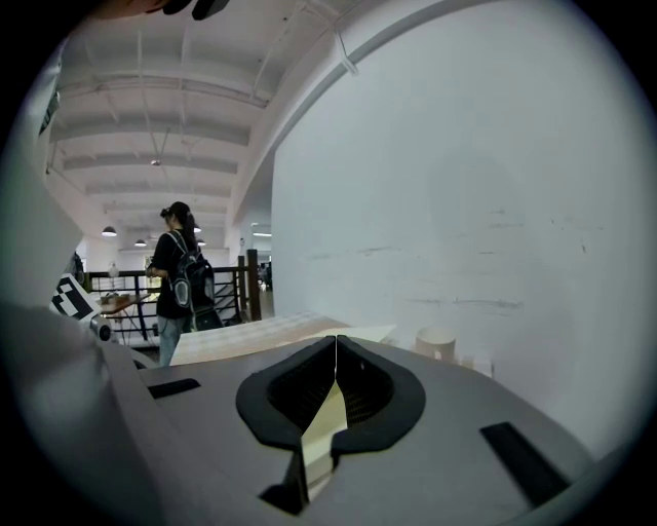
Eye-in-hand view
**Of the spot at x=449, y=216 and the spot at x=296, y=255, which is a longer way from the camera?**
The spot at x=296, y=255.

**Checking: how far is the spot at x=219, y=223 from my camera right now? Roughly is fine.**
4888 millimeters.

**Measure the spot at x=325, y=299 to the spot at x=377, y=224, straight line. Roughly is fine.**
404 millimeters.

